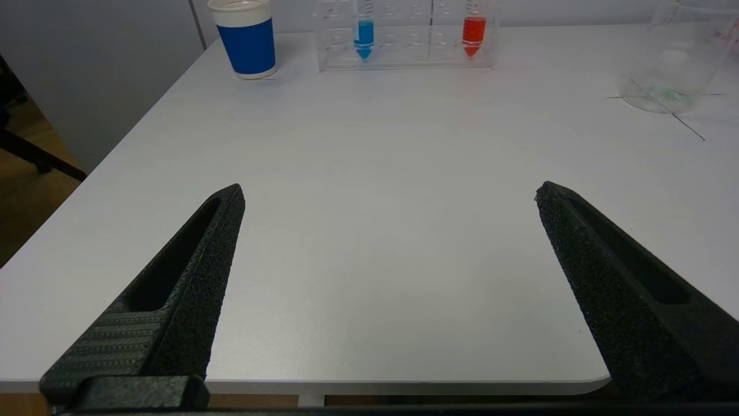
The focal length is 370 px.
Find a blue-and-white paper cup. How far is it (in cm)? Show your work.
Location: (247, 58)
Edges: (222, 40), (273, 35)
Size in pixels = sqrt((273 - 222)^2 + (40 - 35)^2) = 51 px
Actual size ≈ 6.4 cm
Distance = focal length * actual size / size in pixels = 370 * 6.4 / 51 = 46.4 cm
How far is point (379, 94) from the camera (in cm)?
45.4
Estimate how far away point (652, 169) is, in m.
0.329
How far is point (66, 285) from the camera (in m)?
0.263
